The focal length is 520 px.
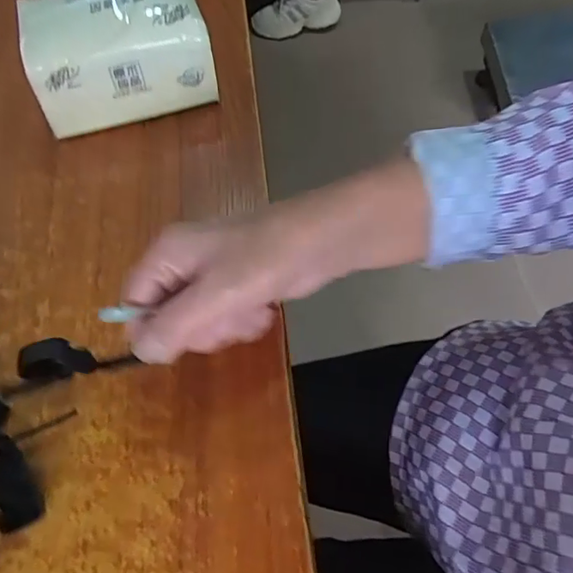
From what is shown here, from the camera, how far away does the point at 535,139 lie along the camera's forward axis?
295mm

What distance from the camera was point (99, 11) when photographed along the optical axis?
36.3 cm

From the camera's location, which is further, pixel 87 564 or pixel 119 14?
pixel 119 14

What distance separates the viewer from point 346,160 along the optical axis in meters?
1.68

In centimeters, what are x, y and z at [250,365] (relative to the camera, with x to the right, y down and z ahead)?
(-2.2, 4.7, 31.1)

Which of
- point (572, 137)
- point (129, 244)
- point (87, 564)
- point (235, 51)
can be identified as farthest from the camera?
point (235, 51)

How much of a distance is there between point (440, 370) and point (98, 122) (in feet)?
1.10

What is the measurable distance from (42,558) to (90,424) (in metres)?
0.07

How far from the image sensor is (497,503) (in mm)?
347

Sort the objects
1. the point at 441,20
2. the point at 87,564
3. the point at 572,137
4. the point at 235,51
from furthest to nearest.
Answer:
1. the point at 441,20
2. the point at 235,51
3. the point at 572,137
4. the point at 87,564

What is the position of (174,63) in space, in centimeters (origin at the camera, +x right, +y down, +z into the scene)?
(-8.3, -16.5, 38.1)

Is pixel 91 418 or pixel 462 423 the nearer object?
pixel 91 418

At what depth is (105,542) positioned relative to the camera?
0.27 meters

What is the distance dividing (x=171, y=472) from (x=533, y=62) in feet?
4.20

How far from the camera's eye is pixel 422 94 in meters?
1.62

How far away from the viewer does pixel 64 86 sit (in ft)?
1.21

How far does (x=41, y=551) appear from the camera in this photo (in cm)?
26.4

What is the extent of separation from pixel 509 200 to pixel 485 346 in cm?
16.2

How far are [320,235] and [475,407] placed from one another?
207 mm

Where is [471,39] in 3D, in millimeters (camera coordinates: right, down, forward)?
(535, -715, 1527)

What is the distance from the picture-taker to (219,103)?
42.4cm

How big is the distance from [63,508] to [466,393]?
0.926ft

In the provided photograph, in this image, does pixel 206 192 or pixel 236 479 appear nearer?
pixel 236 479
